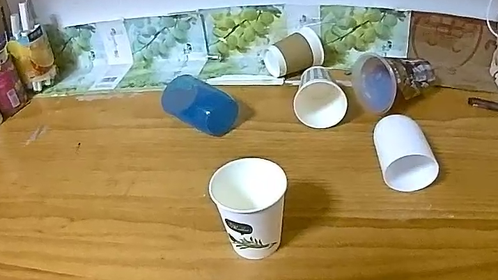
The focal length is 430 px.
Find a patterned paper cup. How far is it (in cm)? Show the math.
Pixel: (320, 97)
Edge pixels: (313, 127), (330, 74)
Size in pixels = sqrt((330 - 313)**2 + (127 - 74)**2) = 56 px
True size ~ 7.9 cm
Distance = focal length * true size / size in pixels = 430 * 7.9 / 56 = 60.7 cm
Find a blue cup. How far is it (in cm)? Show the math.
Pixel: (200, 106)
Edge pixels: (190, 126), (211, 85)
Size in pixels = sqrt((211 - 190)**2 + (126 - 85)**2) = 46 px
True size ~ 6.5 cm
Distance = focal length * true size / size in pixels = 430 * 6.5 / 46 = 60.8 cm
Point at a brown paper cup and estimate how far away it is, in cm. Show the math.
Pixel: (294, 51)
Edge pixels: (265, 65), (322, 42)
Size in pixels = sqrt((322 - 265)**2 + (65 - 42)**2) = 61 px
True size ~ 10.2 cm
Distance = focal length * true size / size in pixels = 430 * 10.2 / 61 = 71.9 cm
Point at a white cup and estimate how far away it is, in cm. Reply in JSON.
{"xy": [404, 154], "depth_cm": 45.8}
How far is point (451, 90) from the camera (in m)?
0.65
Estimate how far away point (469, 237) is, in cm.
43.7
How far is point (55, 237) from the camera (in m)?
0.48
